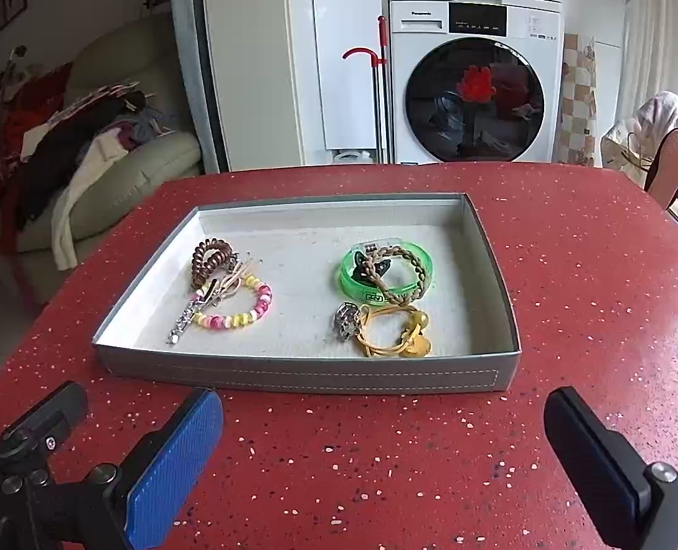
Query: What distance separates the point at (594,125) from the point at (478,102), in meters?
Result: 0.494 m.
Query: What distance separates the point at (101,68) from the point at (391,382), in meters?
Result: 1.854 m.
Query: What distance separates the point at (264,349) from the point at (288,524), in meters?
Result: 0.127 m.
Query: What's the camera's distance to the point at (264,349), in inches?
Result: 10.4 in.
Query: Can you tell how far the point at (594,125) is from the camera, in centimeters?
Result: 114.7 cm.
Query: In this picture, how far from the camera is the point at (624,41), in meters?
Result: 0.993 m.
